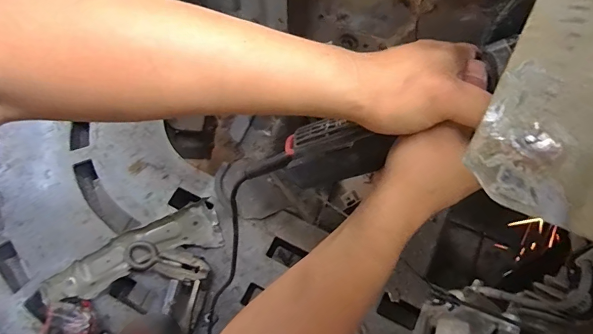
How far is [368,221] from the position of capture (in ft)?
0.985

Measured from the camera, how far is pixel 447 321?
489 millimetres

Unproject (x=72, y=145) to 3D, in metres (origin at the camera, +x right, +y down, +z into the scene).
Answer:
(-0.631, -0.059, 1.113)

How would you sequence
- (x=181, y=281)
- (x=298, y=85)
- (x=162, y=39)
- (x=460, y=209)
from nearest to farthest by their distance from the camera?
(x=162, y=39) → (x=298, y=85) → (x=181, y=281) → (x=460, y=209)

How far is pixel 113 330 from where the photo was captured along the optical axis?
0.919 m

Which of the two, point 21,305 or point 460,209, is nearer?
point 21,305

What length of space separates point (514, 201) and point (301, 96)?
194 mm

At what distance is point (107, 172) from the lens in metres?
1.082

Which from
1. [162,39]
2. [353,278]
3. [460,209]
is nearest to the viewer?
[162,39]

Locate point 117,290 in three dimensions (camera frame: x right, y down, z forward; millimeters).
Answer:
(-473, 325, 1043)

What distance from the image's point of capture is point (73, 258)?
94.1cm

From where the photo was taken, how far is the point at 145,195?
1044 mm

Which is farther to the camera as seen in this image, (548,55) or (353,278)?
(353,278)

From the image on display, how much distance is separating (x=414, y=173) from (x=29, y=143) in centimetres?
118.7

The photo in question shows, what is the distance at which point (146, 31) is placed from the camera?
235 mm

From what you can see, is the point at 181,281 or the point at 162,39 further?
the point at 181,281

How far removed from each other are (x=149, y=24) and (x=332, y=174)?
0.190 metres

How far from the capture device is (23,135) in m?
1.134

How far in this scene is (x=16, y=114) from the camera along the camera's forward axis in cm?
25.6

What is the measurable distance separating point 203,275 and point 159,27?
0.754m

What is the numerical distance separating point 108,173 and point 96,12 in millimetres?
948

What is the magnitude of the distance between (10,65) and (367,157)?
9.99 inches

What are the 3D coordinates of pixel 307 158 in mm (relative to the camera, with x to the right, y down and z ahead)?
(10, -8, 356)
